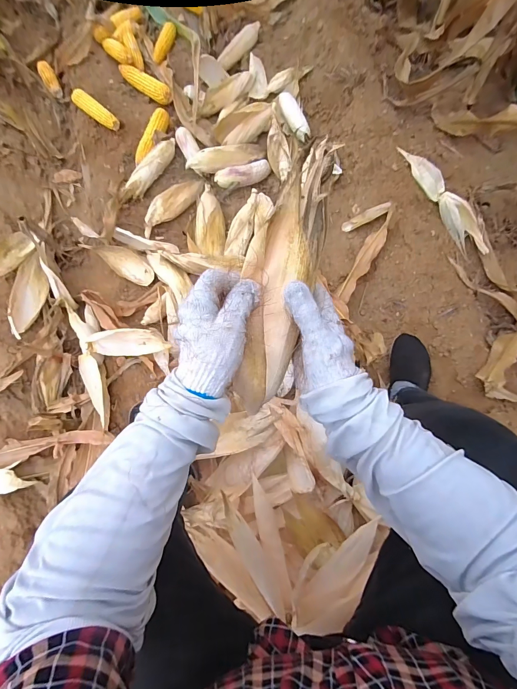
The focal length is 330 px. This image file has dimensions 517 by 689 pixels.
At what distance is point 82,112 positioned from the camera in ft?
3.586

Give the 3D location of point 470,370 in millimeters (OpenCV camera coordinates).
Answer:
(495, 60, 764)

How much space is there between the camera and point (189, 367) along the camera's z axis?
12.63 inches

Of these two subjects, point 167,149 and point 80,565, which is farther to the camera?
point 167,149

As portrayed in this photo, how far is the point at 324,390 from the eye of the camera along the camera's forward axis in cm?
34.3

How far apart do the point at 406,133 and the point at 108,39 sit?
3.570 feet

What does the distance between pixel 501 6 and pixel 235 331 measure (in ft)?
3.428

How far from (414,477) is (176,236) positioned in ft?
2.992

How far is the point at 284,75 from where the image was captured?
1.072 metres

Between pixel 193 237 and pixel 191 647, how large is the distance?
87.7 centimetres

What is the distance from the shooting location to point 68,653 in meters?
0.223

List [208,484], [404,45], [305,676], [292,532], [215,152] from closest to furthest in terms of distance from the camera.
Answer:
[305,676], [292,532], [208,484], [215,152], [404,45]

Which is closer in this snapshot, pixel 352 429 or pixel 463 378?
pixel 352 429

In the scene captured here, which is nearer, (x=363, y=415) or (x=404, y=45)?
(x=363, y=415)

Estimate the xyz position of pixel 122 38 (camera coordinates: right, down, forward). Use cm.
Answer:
(-48.3, -108.8, 116.4)

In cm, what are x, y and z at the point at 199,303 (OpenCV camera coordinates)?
(-5.9, -4.1, 32.8)

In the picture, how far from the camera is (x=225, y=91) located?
1063mm

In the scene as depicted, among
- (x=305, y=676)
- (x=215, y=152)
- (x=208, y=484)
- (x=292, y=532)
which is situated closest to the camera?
(x=305, y=676)

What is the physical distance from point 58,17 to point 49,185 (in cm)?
75.3

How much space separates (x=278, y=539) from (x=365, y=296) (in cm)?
63.4

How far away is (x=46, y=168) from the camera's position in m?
1.078

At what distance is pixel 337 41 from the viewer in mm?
1038

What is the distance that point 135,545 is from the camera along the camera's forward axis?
28.4cm
